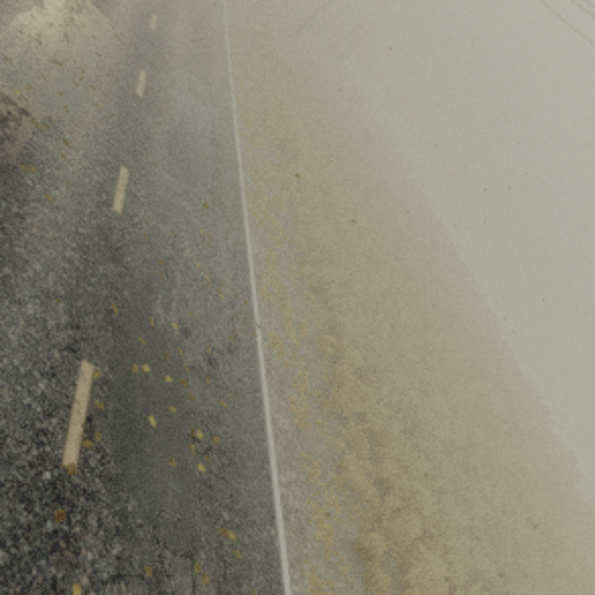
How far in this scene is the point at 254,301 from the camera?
43.0 feet

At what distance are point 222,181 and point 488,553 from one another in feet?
33.2

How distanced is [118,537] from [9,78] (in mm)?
7647

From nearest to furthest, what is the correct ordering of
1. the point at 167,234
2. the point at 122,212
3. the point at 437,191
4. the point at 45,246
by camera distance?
the point at 45,246 < the point at 122,212 < the point at 167,234 < the point at 437,191

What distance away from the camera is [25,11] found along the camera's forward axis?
481 inches

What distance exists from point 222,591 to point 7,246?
15.9 ft

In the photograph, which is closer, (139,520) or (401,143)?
(139,520)

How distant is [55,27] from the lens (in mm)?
12868

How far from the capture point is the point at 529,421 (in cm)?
2763

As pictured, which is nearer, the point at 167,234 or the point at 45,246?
the point at 45,246

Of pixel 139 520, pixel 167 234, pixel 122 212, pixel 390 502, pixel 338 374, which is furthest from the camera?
pixel 338 374

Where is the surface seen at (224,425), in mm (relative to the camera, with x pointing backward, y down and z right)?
(-9584, 1826, -1097)

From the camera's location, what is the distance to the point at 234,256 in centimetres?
1349

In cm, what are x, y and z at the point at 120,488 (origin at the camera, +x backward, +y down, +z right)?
(-714, 206, -196)

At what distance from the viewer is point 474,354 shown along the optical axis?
26903 millimetres

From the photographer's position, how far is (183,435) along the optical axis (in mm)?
8609

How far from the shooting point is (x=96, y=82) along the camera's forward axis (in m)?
12.8

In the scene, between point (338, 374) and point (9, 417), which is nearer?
point (9, 417)

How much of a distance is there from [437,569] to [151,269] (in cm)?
731

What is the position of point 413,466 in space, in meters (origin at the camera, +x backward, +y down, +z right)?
(-14.36, 3.49, 2.38)

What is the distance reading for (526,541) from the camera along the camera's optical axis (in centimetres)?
1706

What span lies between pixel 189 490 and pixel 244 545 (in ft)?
3.46
